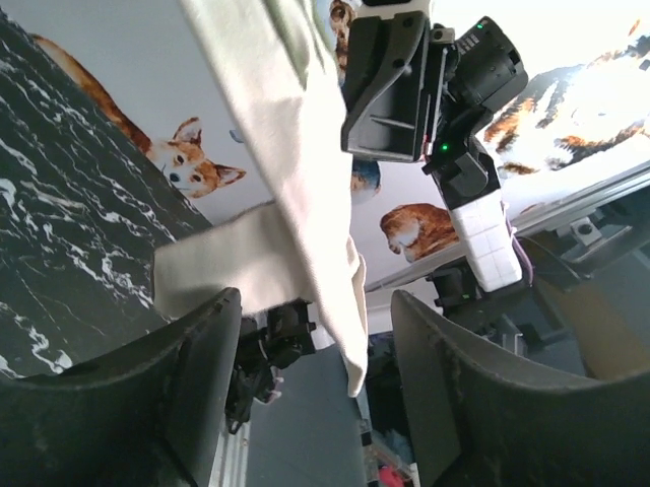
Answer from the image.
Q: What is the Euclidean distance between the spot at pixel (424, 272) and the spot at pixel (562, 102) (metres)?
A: 0.416m
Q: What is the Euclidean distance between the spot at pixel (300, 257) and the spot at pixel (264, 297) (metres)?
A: 0.023m
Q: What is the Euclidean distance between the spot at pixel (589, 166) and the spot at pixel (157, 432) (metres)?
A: 0.940m
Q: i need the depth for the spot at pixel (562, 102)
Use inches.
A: 28.1in
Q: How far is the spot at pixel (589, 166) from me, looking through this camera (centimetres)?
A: 79.2cm
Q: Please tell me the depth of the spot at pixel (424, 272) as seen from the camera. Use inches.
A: 34.8in
